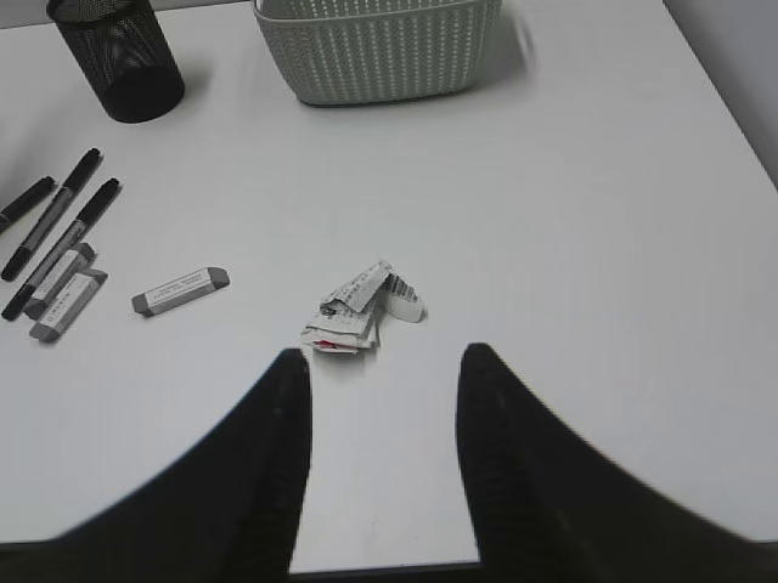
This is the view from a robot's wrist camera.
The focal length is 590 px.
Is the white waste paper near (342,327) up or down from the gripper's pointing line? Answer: down
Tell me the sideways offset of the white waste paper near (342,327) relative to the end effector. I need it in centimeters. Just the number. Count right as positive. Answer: -2.3
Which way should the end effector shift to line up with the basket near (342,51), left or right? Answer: left
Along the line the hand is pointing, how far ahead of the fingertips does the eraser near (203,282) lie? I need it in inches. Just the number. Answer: 10.1
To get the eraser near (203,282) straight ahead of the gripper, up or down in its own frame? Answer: down
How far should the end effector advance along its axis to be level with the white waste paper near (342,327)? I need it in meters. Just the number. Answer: 0.215
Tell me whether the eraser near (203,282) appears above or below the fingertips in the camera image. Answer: above
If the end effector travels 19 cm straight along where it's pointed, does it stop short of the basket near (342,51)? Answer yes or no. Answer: yes
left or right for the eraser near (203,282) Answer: left
